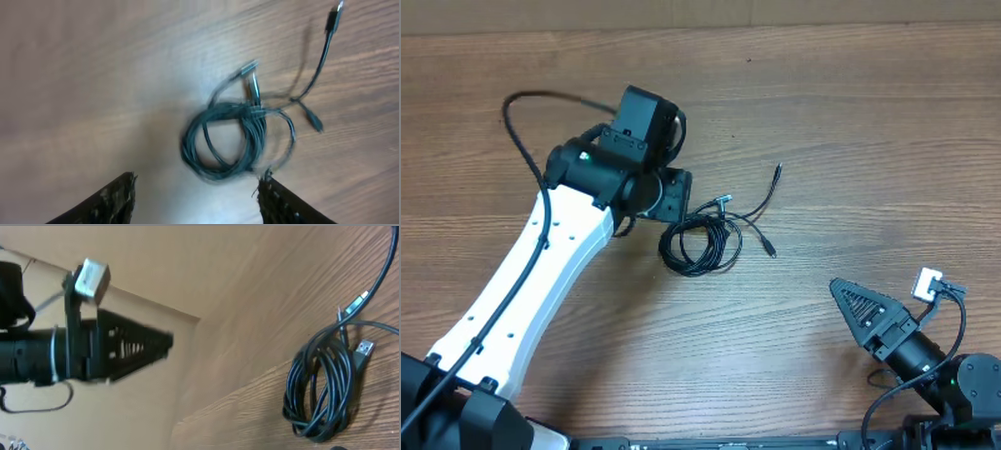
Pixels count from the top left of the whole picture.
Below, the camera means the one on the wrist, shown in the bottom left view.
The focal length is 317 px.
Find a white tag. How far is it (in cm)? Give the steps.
Location: (89, 275)
Endpoints: (84, 300), (100, 262)
Apparent size = sqrt((100 - 84)^2 + (300 - 262)^2) = 41 px
Real size: about 4.4 cm
Depth = focal length * real size / apparent size = 317 * 4.4 / 41 = 34.0 cm
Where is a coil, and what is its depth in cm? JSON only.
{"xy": [291, 400], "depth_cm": 36.4}
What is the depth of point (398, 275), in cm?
28.6
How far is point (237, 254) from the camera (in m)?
0.81
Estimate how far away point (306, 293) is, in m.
0.44
